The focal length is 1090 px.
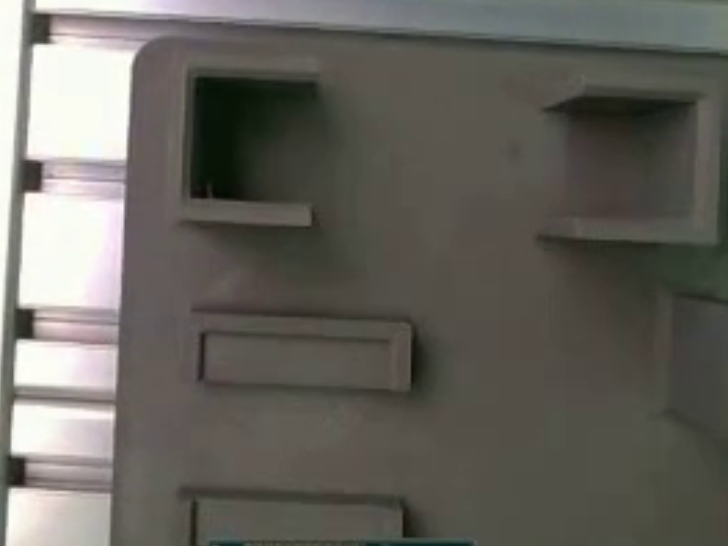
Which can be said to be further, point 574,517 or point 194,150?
point 574,517

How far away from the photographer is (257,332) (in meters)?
0.28

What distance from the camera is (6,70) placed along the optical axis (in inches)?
11.20

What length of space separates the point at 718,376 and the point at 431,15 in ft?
0.39

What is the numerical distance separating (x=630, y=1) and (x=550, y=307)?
0.09 meters

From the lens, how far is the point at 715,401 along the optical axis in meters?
0.27

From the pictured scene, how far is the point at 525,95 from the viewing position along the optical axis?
29.2cm

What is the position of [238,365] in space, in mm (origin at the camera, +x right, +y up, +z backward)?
(-32, -23, -280)

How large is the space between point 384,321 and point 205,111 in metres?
0.07

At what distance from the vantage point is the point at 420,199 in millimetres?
291

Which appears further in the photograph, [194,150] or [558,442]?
[558,442]

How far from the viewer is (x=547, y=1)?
0.973ft

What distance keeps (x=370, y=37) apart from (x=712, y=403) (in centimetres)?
12.7

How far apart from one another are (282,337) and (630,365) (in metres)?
0.09

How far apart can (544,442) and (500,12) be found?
0.12 metres

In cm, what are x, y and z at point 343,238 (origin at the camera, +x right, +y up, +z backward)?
(-0.6, 0.9, -28.9)

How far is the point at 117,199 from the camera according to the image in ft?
0.95

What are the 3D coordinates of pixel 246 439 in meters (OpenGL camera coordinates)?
(-0.031, -0.044, -0.290)

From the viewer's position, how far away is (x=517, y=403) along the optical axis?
11.66 inches

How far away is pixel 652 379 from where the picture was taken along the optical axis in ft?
0.98
